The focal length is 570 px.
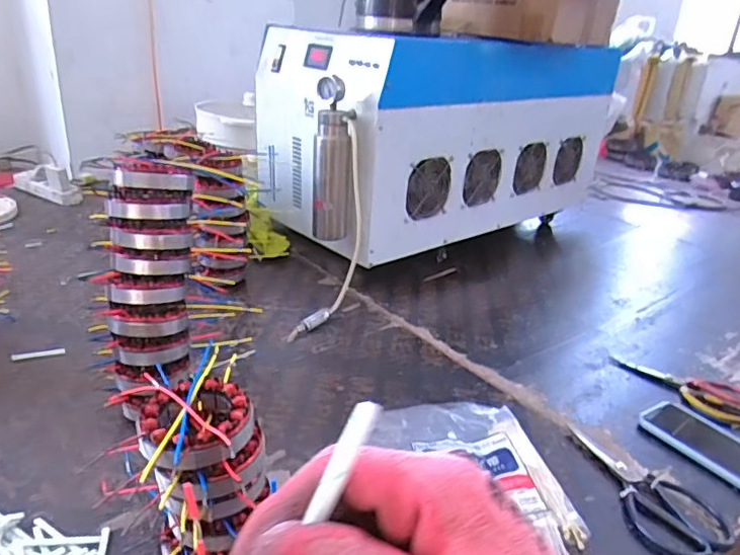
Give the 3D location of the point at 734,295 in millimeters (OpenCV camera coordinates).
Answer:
(716, 35, 1117)

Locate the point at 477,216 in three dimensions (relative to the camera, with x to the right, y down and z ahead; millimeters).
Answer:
(219, -125, 1160)

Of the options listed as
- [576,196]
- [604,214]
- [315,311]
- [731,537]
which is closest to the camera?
[731,537]

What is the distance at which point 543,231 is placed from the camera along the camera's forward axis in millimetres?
1432

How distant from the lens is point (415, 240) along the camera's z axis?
1.056 meters

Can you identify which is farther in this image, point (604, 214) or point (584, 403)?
point (604, 214)

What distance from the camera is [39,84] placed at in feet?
4.917

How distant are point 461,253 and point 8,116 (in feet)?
4.742

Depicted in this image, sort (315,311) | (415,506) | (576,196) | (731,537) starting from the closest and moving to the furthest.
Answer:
(415,506), (731,537), (315,311), (576,196)

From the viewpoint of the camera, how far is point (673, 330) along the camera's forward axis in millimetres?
982

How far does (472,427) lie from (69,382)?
508 mm

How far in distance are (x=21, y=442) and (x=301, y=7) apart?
1.465m

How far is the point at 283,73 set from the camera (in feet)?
3.484

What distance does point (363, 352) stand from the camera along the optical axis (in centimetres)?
82.6

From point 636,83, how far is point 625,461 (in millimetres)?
2404

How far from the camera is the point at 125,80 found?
144.5cm

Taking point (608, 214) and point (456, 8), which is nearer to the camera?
point (456, 8)

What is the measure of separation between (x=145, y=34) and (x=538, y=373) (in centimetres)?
127.3

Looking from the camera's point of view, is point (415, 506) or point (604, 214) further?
point (604, 214)

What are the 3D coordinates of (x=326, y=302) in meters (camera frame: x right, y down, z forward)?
(-0.073, 0.042, 0.956)

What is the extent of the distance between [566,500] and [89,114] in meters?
1.394

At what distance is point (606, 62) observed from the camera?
1.235 meters

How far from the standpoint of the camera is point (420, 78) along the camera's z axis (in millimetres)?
1116
